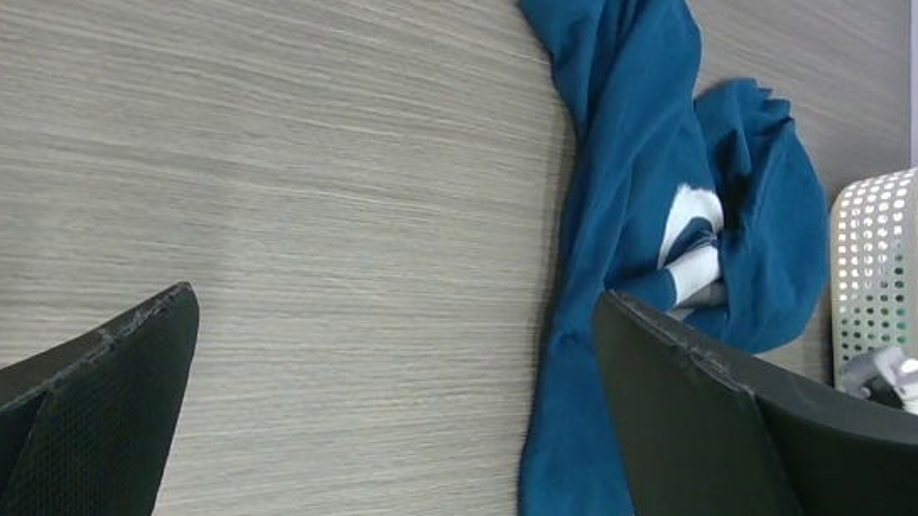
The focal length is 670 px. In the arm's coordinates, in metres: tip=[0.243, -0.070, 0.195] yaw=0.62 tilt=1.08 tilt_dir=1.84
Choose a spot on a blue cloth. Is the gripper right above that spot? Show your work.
Blue cloth: pixel (680, 177)
Where the gripper would land: (188, 288)
Gap right in the image ≈ 0.330 m
Gap up in the image ≈ 0.075 m
Image right, in the arm's axes = (cos(yaw), sin(yaw)) = (cos(0.62), sin(0.62)) = (0.814, 0.581)
Image up, in the arm's axes = (-sin(yaw), cos(yaw)) = (-0.581, 0.814)
Move = gap right × image right + gap up × image up = 0.330 × (0.814, 0.581) + 0.075 × (-0.581, 0.814) = (0.225, 0.253) m
Target = tip + move = (0.243, -0.070) + (0.225, 0.253) = (0.468, 0.183) m
Distance to move = √(0.225² + 0.253²) = 0.339 m
Lined up (within 0.02 m)? 0.339 ≥ 0.02, so no
